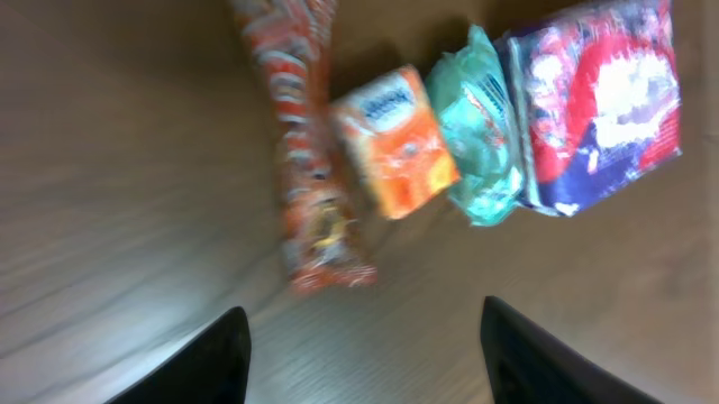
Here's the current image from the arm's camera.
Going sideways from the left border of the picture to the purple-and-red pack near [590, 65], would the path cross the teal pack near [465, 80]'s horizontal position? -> Yes
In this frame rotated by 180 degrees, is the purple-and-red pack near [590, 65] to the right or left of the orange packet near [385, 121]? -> Left
